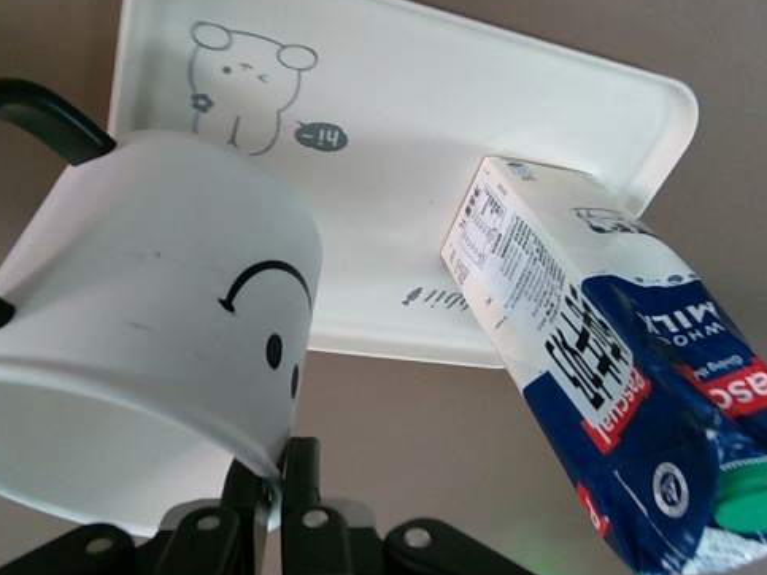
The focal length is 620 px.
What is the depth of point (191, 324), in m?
0.128
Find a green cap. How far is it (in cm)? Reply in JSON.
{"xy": [766, 496], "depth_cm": 20.5}
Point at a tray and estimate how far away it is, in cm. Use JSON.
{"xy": [370, 97], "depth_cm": 30.8}
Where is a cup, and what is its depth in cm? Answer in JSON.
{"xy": [127, 359], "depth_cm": 11.7}
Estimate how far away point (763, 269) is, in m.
0.427
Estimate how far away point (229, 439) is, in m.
0.124
